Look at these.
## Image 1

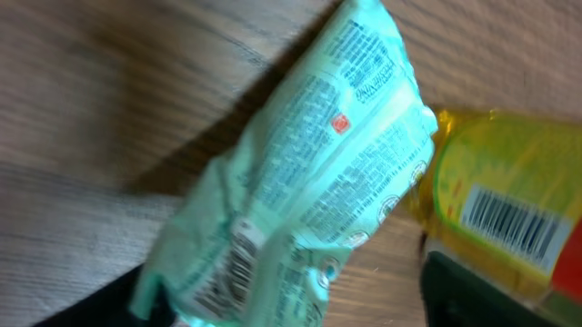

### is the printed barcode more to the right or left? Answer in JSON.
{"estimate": "right"}

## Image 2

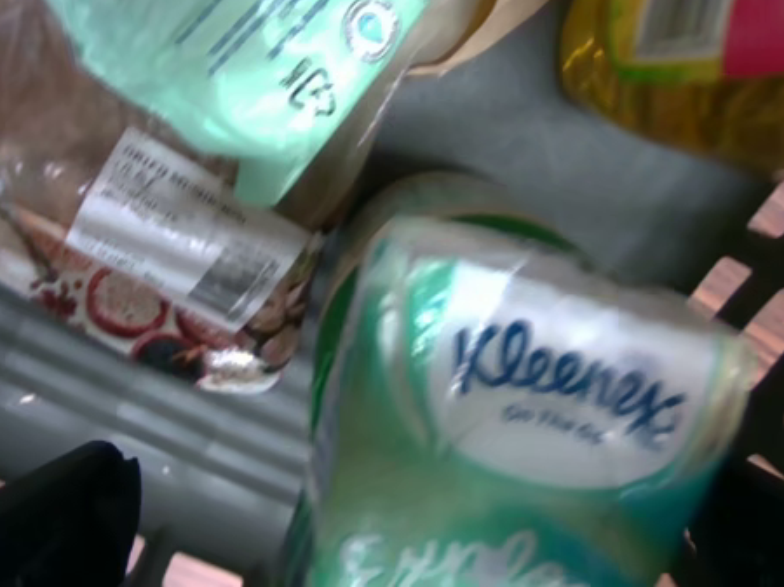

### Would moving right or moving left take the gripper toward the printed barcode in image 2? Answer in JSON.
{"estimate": "left"}

